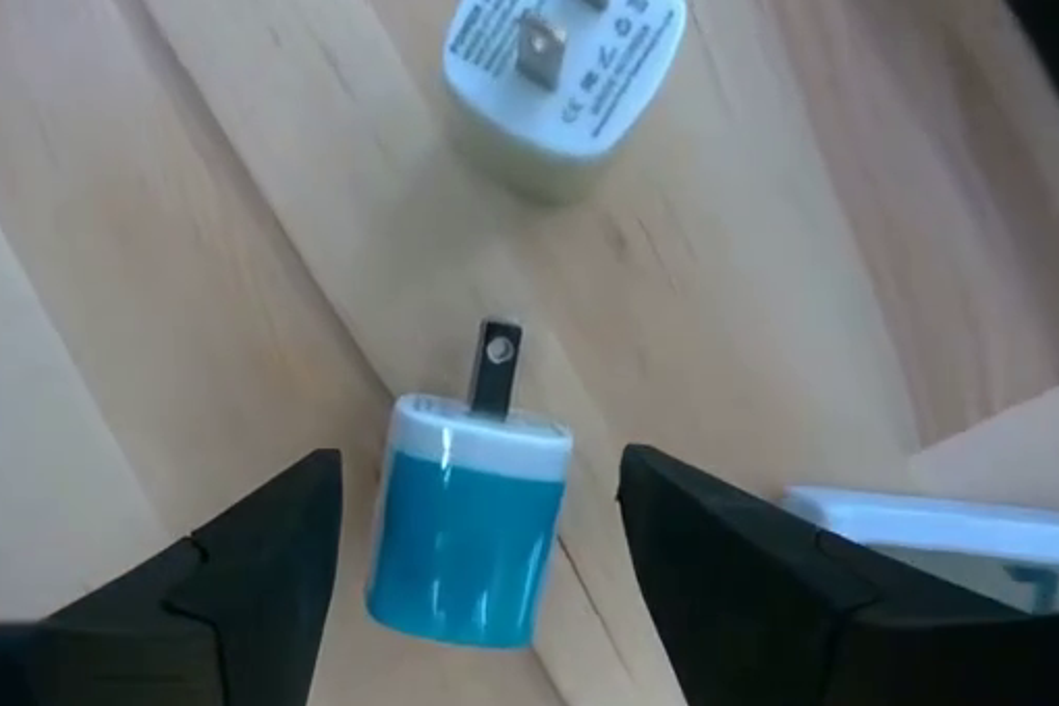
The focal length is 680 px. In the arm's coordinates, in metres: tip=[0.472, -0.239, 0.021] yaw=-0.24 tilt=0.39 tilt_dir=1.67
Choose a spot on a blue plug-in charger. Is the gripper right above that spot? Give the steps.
Blue plug-in charger: pixel (466, 518)
Going straight down, the gripper lands at: (496, 482)
Offset right in the picture ≈ -0.004 m
Offset up in the picture ≈ -0.004 m
Picture right, in the arm's axes = (cos(yaw), sin(yaw)) = (cos(-0.24), sin(-0.24)) = (0.971, -0.238)
Picture up, in the arm's axes = (-sin(yaw), cos(yaw)) = (0.238, 0.971)
Move = offset right * picture right + offset up * picture up = -0.004 * (0.971, -0.238) + (-0.004) * (0.238, 0.971) = (-0.005, -0.003) m
Goal = tip + move = (0.472, -0.239) + (-0.005, -0.003) = (0.467, -0.242) m
Distance to move = sqrt((-0.005)^2 + (-0.003)^2) = 0.006 m
Lined up (within 0.02 m)? 0.006 < 0.02, so yes
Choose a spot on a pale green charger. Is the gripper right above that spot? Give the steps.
Pale green charger: pixel (569, 84)
Going straight down, the gripper lands at: (496, 482)
Offset right in the picture ≈ 0.010 m
Offset up in the picture ≈ 0.058 m
Picture right, in the arm's axes = (cos(yaw), sin(yaw)) = (cos(-0.24), sin(-0.24)) = (0.971, -0.238)
Picture up, in the arm's axes = (-sin(yaw), cos(yaw)) = (0.238, 0.971)
Move = offset right * picture right + offset up * picture up = 0.010 * (0.971, -0.238) + 0.058 * (0.238, 0.971) = (0.024, 0.054) m
Goal = tip + move = (0.472, -0.239) + (0.024, 0.054) = (0.496, -0.185) m
Distance to move = sqrt(0.024^2 + 0.054^2) = 0.059 m
Lined up (within 0.02 m)? 0.059 >= 0.02, so no
